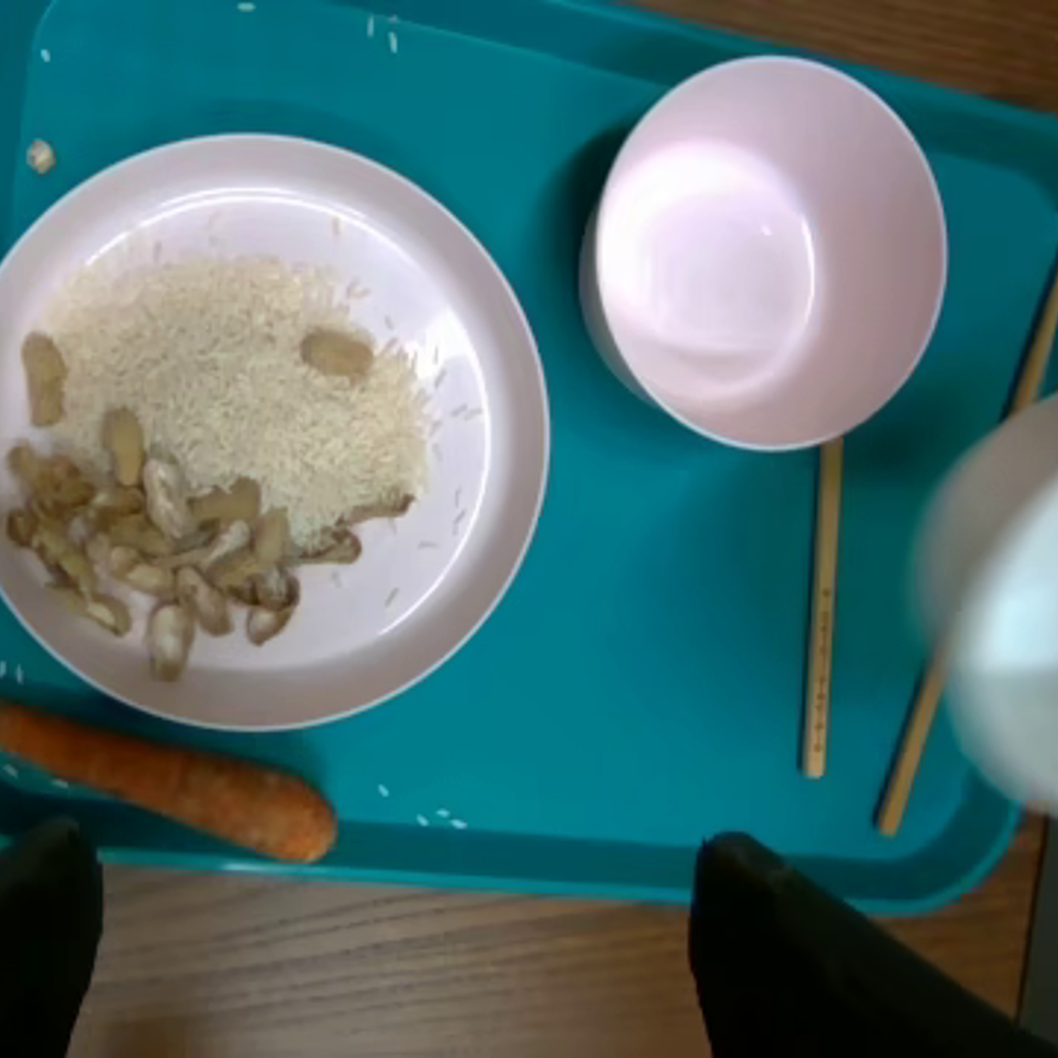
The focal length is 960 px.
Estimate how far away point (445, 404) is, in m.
0.322
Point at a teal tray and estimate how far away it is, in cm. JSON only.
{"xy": [595, 736], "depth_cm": 35.0}
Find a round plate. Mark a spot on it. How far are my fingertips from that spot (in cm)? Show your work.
Where the fingertips would meet: at (390, 869), depth ≈ 9.5 cm
Round plate: at (242, 195), depth ≈ 30.1 cm
Ahead = object depth − fingertip depth = 30.1 − 9.5 = 20.6 cm
Right of the fingertips ≈ -4.9 cm
Down from the fingertips ≈ -14.0 cm
Straight-line distance = √(ahead² + right² + down²) = √(20.6² + (-4.9)² + (-14.0)²) = 25.4 cm
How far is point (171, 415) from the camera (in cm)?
29.9
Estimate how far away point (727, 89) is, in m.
0.294
